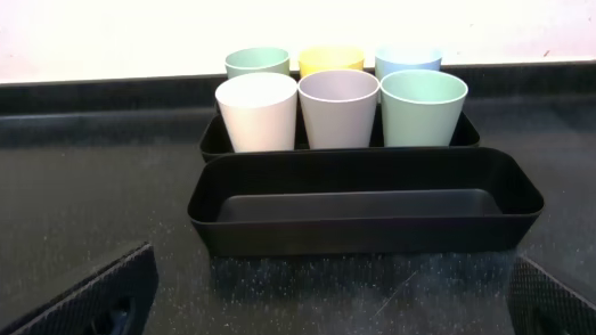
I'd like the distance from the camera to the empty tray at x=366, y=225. 0.275 m
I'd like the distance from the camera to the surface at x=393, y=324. 0.246 m
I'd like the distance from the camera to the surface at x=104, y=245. 0.331 m
